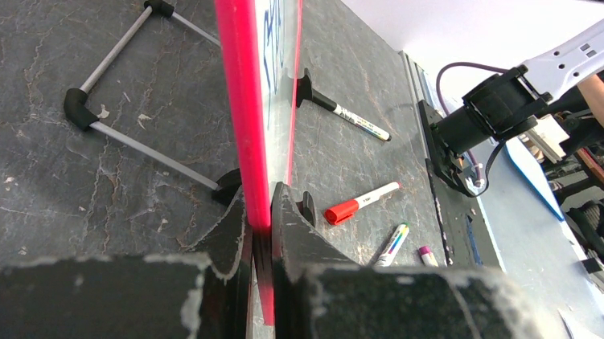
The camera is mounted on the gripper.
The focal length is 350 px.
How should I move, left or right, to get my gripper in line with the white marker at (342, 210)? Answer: right
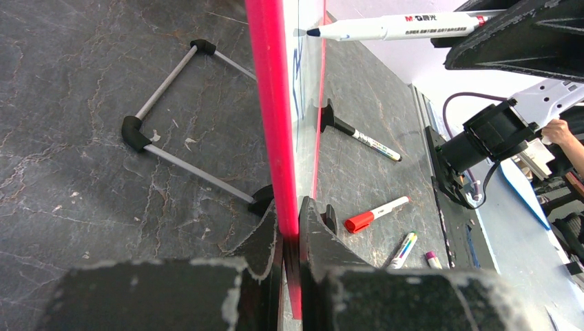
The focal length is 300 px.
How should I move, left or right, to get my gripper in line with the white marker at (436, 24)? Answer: right
